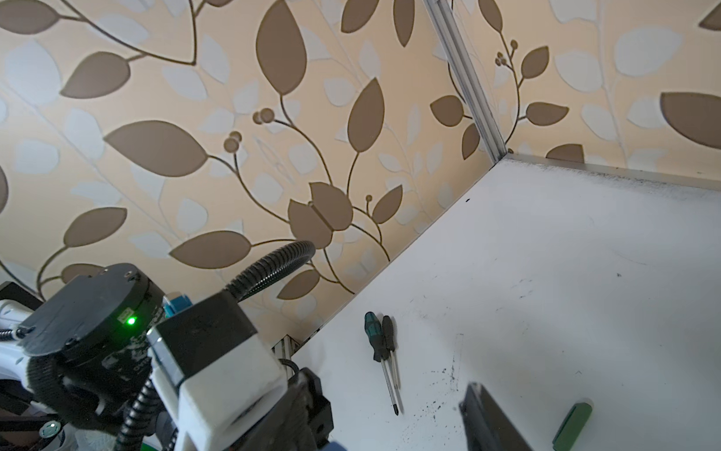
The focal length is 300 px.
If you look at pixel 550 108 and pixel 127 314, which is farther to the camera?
pixel 550 108

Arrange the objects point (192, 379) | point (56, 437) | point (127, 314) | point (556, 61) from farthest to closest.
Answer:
point (56, 437), point (556, 61), point (127, 314), point (192, 379)

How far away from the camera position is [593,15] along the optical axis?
1.329 feet

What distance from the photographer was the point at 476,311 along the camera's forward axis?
47.5 cm

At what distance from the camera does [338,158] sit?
0.69 m

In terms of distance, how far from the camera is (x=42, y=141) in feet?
1.81

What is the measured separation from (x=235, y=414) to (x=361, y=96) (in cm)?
65.8

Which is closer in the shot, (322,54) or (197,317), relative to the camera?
(197,317)

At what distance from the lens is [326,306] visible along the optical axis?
2.611 feet

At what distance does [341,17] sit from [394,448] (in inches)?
28.63

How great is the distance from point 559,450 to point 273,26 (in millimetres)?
751

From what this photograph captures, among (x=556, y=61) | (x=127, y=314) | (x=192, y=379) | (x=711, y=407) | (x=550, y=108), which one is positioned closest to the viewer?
(x=192, y=379)

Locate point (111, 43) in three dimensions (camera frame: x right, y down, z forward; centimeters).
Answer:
(-41.0, -28.1, 53.8)

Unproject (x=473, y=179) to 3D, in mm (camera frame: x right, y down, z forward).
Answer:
(324, -121, 819)

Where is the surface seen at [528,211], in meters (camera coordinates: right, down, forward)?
(0.333, -0.025, 0.557)

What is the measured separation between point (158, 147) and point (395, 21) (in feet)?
1.76

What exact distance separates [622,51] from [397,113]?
420 millimetres

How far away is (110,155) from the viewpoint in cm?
58.0

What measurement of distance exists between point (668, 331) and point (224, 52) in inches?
30.62

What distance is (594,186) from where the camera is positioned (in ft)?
1.64

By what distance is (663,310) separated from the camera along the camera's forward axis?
0.32 m

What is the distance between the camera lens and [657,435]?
25.5 centimetres

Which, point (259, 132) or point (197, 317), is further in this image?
point (259, 132)
